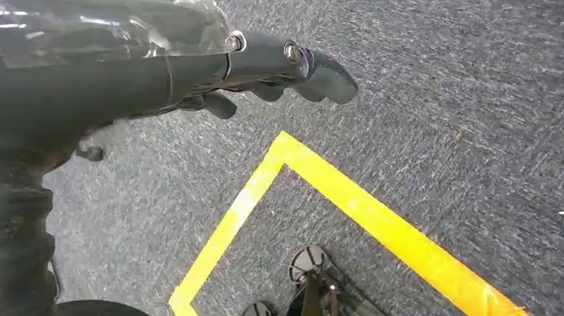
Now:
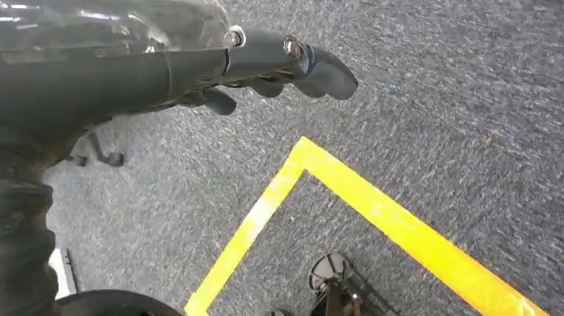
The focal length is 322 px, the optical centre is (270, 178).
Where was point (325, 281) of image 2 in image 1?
[304, 274]
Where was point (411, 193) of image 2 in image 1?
[386, 187]
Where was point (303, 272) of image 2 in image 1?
[283, 265]
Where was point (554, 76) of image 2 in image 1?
[519, 74]
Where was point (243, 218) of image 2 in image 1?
[224, 212]
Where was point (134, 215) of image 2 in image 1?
[116, 210]
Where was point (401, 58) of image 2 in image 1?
[377, 54]
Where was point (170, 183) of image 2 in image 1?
[151, 178]
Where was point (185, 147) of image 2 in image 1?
[166, 141]
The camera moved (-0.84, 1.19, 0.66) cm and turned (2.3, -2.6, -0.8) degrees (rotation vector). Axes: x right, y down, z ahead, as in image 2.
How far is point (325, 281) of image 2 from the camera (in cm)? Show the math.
Match in image 1: (304, 274)
Lens distortion: small
Corrected for the turn = (304, 274) rotated by (-2.3, 2.6, 0.8) degrees = (318, 289)
Shift in y = 289 - 281 = 8 px, too small to triangulate
Estimated depth ≈ 42.1 cm
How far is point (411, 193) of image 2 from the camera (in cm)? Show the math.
Match in image 1: (386, 187)
Lens distortion: small
Corrected for the turn = (386, 187) rotated by (-2.3, 2.6, 0.8) degrees = (403, 202)
Shift in y = 202 - 193 = 9 px, too small to triangulate
Estimated depth ≈ 42.3 cm
